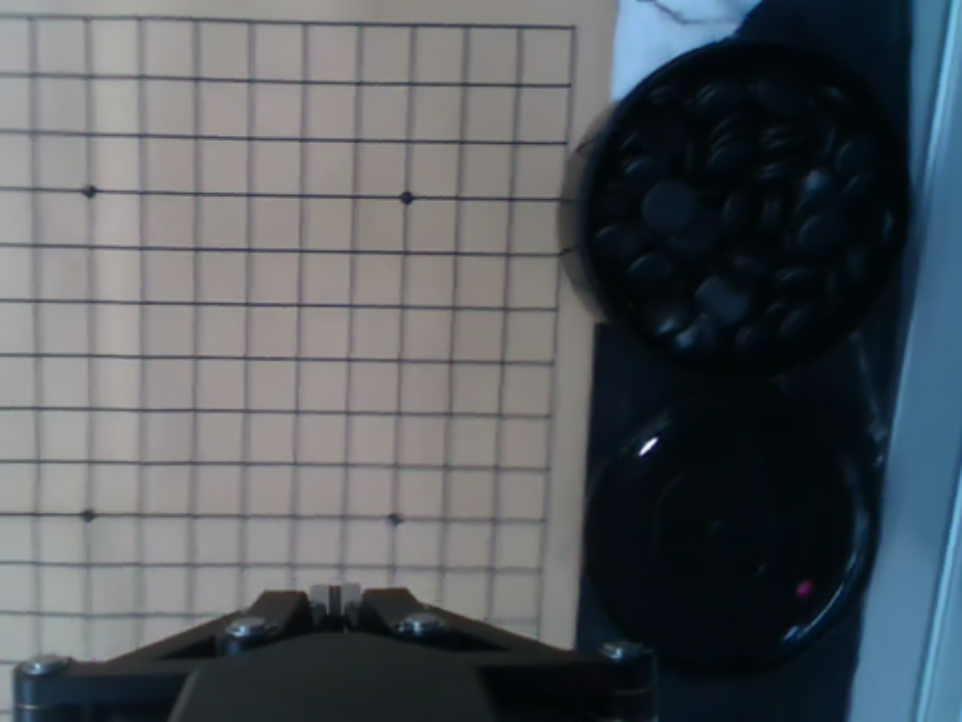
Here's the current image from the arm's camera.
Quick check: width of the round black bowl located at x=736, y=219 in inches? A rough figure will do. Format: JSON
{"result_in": 5}

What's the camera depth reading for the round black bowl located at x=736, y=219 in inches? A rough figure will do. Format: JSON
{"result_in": 14}

